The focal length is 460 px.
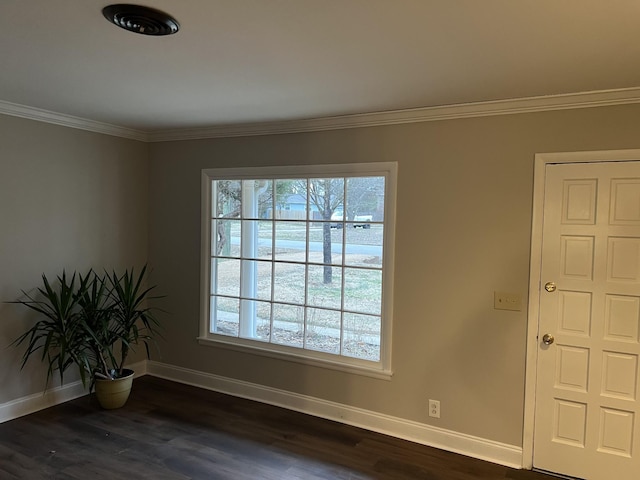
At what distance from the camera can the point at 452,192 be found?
3.09 m

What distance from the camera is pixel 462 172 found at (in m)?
3.05

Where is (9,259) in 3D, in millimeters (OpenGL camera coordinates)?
(-2296, -144, -3379)

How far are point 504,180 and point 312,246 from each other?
153cm

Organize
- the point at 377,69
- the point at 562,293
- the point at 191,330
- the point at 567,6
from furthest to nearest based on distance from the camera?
the point at 191,330 > the point at 562,293 > the point at 377,69 > the point at 567,6

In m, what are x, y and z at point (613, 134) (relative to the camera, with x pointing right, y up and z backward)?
(1.69, 0.61, -2.63)

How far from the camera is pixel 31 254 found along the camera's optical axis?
3.52 meters

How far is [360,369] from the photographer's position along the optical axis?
3.41m

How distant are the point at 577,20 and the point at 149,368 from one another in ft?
14.3

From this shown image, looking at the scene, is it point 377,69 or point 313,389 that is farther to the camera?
point 313,389

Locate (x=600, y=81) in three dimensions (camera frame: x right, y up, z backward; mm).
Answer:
(1504, 850, -2449)

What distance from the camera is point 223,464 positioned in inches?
113

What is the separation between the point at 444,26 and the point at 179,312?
3.44 m

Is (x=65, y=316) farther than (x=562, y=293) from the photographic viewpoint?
Yes

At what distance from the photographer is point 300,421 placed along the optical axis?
3.50 meters

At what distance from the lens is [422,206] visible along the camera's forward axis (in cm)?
319

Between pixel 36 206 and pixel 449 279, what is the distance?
3.15m

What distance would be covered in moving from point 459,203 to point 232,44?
1791 mm

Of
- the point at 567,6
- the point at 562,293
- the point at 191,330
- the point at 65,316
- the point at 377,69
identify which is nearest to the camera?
the point at 567,6

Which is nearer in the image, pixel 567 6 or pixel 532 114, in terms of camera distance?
pixel 567 6

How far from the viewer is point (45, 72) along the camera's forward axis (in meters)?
2.52

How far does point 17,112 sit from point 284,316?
2.54m

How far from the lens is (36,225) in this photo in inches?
139
